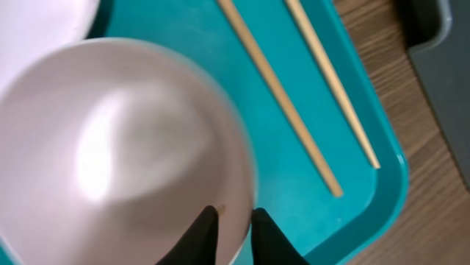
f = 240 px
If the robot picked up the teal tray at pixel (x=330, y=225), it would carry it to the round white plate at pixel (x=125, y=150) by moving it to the left in the frame.
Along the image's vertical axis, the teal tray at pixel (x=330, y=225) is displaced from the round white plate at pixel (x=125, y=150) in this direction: down.
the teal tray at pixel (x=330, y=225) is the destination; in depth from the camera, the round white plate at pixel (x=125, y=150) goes farther
